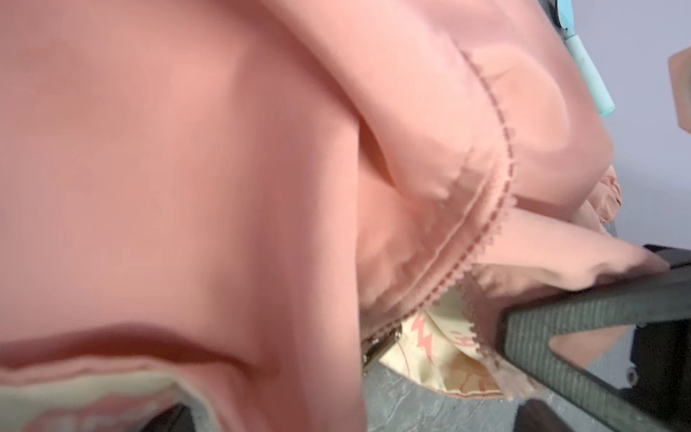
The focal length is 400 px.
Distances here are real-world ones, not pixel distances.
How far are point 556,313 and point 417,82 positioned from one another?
89mm

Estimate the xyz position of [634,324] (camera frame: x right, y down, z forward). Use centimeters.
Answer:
(9.5, 3.3, 13.3)

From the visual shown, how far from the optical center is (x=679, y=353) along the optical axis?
0.438 feet

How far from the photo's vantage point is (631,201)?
22.76 inches

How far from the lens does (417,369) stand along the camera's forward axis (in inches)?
6.84

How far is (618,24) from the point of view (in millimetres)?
574

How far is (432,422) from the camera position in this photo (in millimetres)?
204

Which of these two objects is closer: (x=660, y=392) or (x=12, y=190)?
(x=12, y=190)

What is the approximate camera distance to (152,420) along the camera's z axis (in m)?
0.082

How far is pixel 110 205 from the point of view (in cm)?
8.4

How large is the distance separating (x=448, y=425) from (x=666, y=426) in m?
0.110

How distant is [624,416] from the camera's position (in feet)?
0.399

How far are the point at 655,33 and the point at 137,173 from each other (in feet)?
2.302

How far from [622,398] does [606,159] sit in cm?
7.8

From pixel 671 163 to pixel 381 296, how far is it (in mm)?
626

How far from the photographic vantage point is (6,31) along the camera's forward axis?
0.238ft

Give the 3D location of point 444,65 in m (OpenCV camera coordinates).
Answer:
(0.019, -0.028, 0.077)

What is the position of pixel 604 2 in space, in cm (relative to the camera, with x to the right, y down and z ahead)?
(38.5, -29.7, 58.3)
